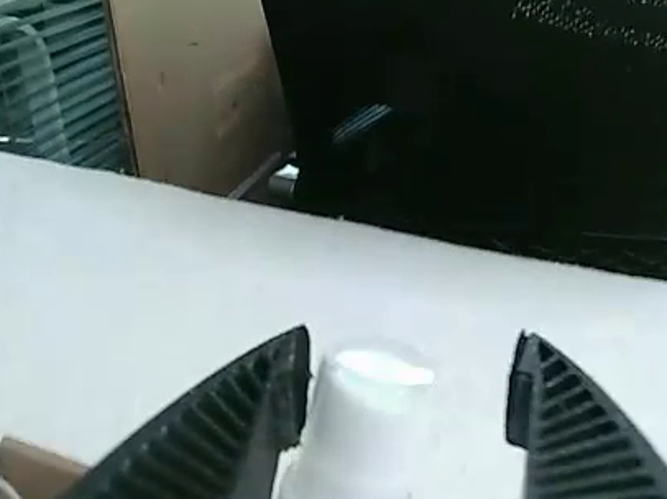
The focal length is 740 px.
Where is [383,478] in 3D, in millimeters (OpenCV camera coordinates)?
(9, 41, 132)

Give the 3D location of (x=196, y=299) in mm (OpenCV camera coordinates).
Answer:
(-71, 26, 386)

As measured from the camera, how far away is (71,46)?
1.089 metres

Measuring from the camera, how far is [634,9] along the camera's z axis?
41.3 centimetres

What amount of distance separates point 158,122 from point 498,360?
884 millimetres

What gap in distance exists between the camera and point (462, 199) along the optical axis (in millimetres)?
554

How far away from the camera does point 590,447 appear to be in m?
0.096

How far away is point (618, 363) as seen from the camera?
346mm

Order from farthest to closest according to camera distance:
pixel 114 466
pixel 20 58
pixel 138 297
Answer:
pixel 20 58 → pixel 138 297 → pixel 114 466

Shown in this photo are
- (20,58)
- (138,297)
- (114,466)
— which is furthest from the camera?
(20,58)

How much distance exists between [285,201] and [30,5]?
56.0cm

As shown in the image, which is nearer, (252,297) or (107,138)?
(252,297)

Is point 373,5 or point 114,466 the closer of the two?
point 114,466

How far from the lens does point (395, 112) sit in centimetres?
53.6

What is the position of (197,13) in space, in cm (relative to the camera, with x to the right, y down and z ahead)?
(-20.7, -36.1, 114.8)

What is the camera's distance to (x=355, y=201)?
604 millimetres

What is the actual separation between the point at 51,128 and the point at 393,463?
1.074 m

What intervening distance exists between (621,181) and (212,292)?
291mm

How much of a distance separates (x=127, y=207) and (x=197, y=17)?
76.5 centimetres

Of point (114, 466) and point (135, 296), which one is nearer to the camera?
point (114, 466)

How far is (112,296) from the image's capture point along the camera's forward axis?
1.274 ft

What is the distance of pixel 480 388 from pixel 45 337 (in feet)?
0.680

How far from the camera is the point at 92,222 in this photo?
1.473 feet
